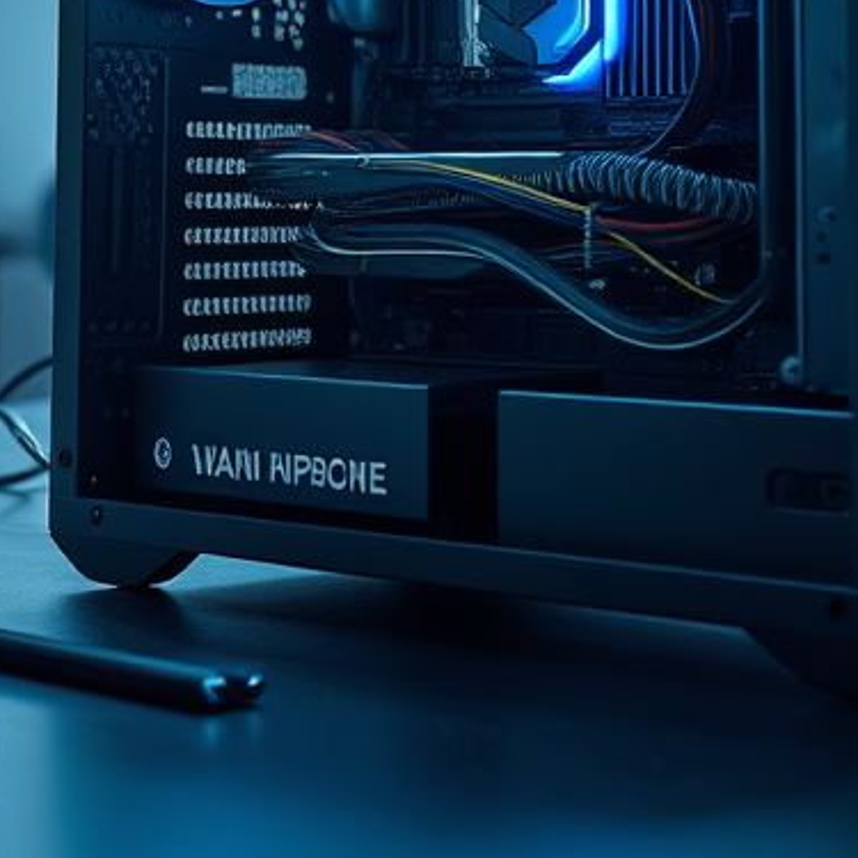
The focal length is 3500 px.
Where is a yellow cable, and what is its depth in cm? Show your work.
Pixel: (577, 209)
Opposite edges: (419, 161), (726, 298)
Size in pixels = √((726 - 419)² + (298 - 161)²) = 336 px
Actual size ≈ 12.5 cm
Distance = focal length · actual size / size in pixels = 3500 · 12.5 / 336 = 130.2 cm
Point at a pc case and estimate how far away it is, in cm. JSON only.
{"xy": [698, 44], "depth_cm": 127.5}
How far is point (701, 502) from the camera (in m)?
1.171
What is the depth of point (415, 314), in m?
1.386
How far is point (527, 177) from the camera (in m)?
1.302
